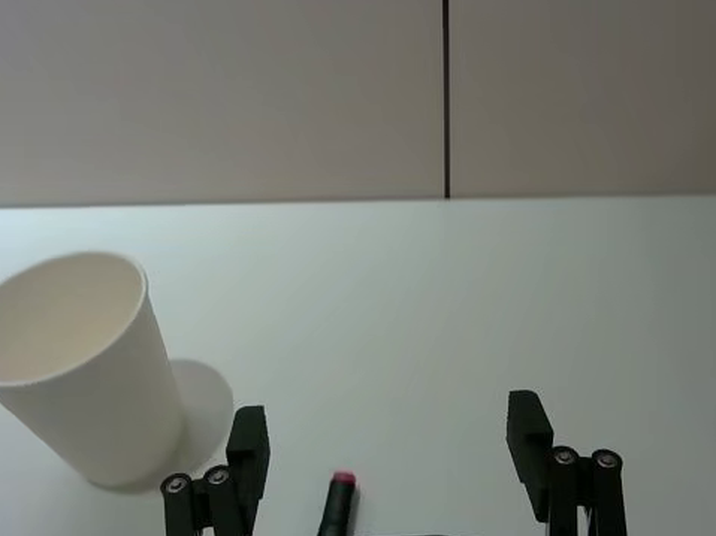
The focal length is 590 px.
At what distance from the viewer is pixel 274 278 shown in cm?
45.2

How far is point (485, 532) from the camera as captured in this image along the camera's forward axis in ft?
1.008

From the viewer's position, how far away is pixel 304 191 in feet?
1.724

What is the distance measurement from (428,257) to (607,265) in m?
0.129

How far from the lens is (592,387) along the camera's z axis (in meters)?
0.355

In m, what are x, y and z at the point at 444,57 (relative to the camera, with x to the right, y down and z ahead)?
(0.064, -0.156, 0.427)

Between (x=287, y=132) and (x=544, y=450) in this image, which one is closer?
(x=544, y=450)

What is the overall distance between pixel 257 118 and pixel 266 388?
0.729 ft

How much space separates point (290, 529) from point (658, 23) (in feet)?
1.319

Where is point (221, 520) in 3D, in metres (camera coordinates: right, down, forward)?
(-0.031, 0.058, 0.138)

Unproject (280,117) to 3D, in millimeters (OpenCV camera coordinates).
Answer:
(-63, -123, 474)

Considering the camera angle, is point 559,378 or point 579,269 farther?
point 579,269

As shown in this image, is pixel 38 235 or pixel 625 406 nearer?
pixel 625 406

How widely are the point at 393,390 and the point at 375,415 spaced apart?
0.020 meters

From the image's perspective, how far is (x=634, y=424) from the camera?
337 millimetres

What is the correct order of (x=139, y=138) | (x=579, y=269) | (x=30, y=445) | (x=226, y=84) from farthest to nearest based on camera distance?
(x=139, y=138) → (x=226, y=84) → (x=579, y=269) → (x=30, y=445)

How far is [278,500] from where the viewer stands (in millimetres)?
331

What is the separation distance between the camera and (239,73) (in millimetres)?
450

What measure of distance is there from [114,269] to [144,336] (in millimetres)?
51

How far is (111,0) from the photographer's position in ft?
1.372

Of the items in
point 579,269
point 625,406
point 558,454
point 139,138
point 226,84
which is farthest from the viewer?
point 139,138

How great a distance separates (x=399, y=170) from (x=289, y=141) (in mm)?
97

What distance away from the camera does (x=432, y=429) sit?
349mm
